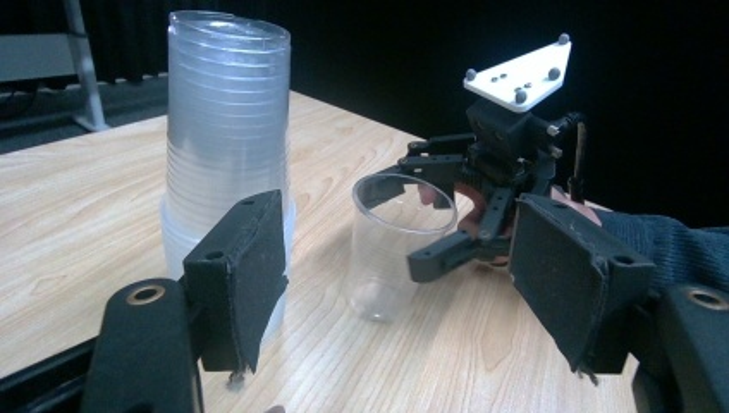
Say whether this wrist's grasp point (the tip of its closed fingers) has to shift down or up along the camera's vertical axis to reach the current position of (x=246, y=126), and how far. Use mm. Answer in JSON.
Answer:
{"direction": "up", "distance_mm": 42}

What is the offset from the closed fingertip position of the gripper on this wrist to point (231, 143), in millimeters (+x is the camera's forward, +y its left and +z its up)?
(49, 68, 35)

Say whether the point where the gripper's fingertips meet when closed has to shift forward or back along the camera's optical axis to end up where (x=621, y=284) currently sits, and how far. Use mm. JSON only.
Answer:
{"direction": "back", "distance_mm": 46}

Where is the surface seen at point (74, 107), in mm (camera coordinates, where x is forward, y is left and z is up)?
(1717, 1344, 461)

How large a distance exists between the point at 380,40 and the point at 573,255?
1094 mm

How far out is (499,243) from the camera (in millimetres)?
223

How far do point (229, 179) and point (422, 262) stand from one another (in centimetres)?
11.5

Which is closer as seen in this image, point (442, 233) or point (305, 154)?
point (442, 233)

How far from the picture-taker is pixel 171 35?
151 mm

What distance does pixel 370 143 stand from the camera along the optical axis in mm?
557

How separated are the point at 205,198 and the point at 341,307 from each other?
0.147m

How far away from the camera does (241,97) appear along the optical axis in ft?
0.505

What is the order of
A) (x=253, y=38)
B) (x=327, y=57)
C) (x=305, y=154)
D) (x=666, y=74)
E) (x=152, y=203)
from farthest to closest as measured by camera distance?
(x=327, y=57), (x=666, y=74), (x=305, y=154), (x=152, y=203), (x=253, y=38)

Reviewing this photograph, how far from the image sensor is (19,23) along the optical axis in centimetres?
149.1

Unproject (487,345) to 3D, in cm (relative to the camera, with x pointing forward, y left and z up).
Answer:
(27.8, -9.2, -10.3)

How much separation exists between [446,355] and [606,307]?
0.698 feet

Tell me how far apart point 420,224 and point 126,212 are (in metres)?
0.254

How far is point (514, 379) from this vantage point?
257 mm

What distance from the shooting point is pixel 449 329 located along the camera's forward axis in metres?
0.284

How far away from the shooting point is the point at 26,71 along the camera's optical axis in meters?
1.339

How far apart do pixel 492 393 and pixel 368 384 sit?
0.083 meters

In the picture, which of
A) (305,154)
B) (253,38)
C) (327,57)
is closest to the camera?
(253,38)

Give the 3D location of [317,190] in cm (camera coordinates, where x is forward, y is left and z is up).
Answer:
(41.6, 5.3, 1.9)

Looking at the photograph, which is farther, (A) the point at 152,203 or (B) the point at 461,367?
(A) the point at 152,203

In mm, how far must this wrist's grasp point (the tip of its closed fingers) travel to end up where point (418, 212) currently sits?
172

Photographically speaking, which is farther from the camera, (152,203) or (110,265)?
(152,203)

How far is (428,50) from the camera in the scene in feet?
3.202
